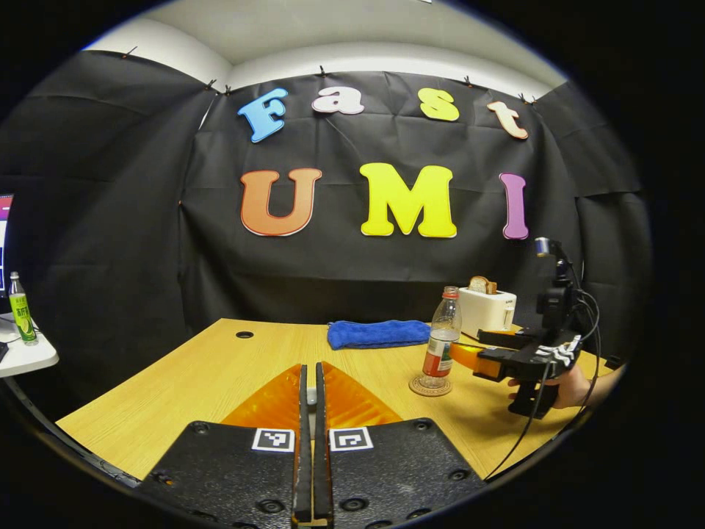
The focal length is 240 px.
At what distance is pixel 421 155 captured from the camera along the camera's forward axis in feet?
2.69

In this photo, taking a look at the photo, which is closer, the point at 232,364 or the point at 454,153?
the point at 232,364

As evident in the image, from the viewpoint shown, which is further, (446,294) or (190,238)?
(190,238)

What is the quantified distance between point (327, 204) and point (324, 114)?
0.52 meters

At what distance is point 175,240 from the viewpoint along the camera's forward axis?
0.74m

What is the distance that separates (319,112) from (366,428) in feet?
3.78

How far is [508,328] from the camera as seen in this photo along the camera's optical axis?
1.931 ft

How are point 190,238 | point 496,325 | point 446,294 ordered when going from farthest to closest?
point 190,238, point 496,325, point 446,294

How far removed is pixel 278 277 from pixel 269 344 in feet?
0.95

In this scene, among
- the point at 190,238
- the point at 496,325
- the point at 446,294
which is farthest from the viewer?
the point at 190,238

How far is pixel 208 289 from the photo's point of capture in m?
0.80

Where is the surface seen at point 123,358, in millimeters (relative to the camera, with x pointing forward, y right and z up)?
(450, -775, -380)

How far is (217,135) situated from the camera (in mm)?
813

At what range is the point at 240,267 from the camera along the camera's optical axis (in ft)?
2.58

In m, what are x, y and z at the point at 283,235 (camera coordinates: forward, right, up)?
(0.808, -0.246, 0.120)

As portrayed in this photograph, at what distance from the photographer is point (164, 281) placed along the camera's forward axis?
685mm

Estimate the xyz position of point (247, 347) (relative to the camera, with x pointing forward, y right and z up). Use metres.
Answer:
(0.543, -0.272, -0.252)

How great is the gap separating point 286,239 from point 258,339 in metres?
0.40

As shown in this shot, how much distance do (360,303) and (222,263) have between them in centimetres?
53.9

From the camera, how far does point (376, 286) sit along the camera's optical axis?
0.80 m

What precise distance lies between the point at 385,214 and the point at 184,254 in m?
0.80

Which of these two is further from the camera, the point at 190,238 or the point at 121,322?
the point at 190,238

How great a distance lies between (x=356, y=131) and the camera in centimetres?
83.0
